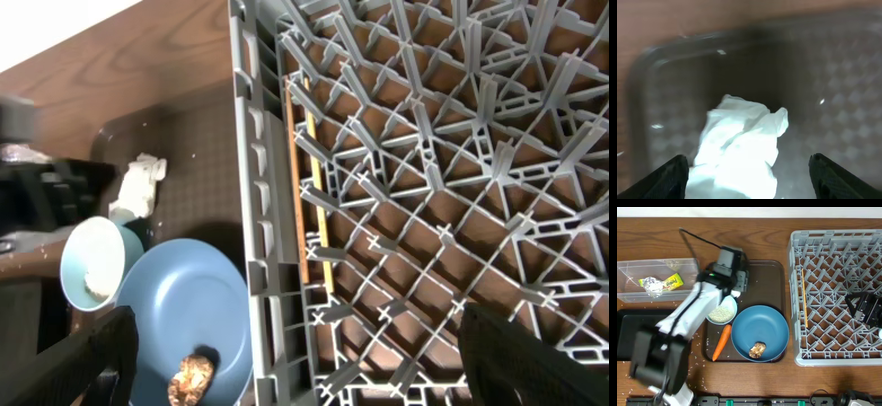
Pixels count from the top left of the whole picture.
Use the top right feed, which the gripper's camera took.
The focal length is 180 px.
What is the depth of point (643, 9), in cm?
20.2
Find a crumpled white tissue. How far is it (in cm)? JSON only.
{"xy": [743, 137], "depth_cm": 15.6}
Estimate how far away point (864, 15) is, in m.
0.20
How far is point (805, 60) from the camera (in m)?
0.19
